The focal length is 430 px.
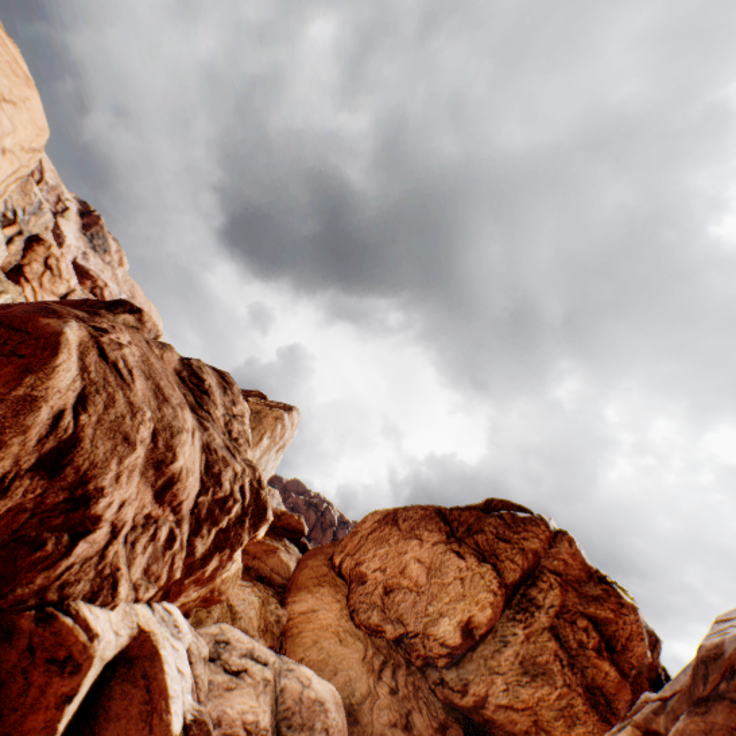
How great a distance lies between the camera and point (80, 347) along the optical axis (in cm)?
1411

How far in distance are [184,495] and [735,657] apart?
1626 centimetres

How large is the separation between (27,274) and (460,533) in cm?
4927

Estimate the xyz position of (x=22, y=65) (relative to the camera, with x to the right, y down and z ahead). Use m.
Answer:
(-3.43, -3.00, 3.92)

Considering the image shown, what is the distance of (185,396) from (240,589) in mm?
20074

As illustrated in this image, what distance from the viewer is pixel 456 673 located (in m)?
28.8

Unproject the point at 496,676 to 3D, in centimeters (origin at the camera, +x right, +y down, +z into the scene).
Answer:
(764, 1847, 2766)

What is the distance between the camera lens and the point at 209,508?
1873cm

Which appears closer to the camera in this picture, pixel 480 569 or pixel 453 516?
pixel 480 569

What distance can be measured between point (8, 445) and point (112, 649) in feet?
22.9

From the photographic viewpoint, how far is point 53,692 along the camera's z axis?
1127 cm

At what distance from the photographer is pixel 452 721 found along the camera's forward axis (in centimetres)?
3142

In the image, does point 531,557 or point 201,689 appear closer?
point 201,689

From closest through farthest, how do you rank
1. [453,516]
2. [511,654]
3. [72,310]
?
[72,310]
[511,654]
[453,516]

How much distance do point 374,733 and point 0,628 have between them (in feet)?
86.8

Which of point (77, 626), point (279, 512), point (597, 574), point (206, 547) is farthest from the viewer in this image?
point (279, 512)

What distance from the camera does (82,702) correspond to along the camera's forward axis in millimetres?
12718

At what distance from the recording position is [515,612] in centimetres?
2897

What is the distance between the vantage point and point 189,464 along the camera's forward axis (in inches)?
682

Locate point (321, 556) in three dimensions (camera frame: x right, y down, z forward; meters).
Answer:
(-4.15, 16.08, 38.03)

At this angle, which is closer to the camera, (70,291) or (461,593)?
(461,593)

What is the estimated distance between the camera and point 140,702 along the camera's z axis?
1307 cm

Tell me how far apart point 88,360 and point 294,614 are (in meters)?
28.0
